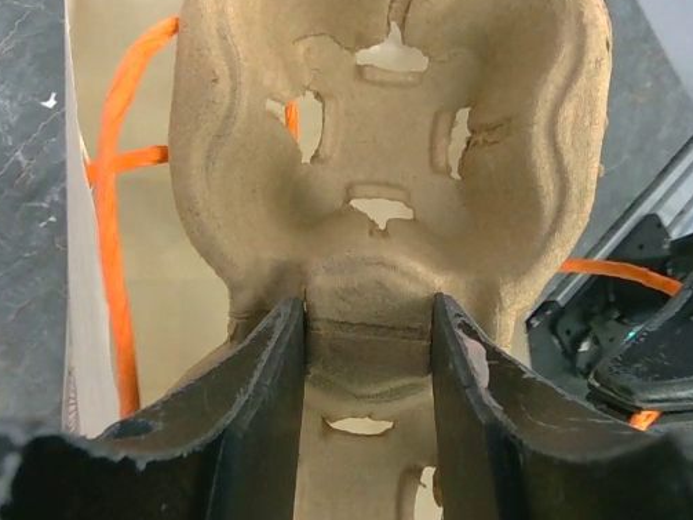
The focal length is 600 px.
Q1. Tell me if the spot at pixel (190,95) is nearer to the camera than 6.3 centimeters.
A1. no

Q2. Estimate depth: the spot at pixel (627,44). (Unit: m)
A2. 0.644 meters or so.

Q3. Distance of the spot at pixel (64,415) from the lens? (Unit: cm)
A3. Roughly 36.9 centimeters.

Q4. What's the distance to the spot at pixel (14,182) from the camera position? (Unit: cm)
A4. It's roughly 37.2 centimeters from the lens.

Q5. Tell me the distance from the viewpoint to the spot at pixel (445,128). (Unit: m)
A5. The camera is 0.170 meters from the spot at pixel (445,128).

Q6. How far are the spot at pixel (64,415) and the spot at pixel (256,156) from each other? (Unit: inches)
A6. Looks like 11.2 inches.

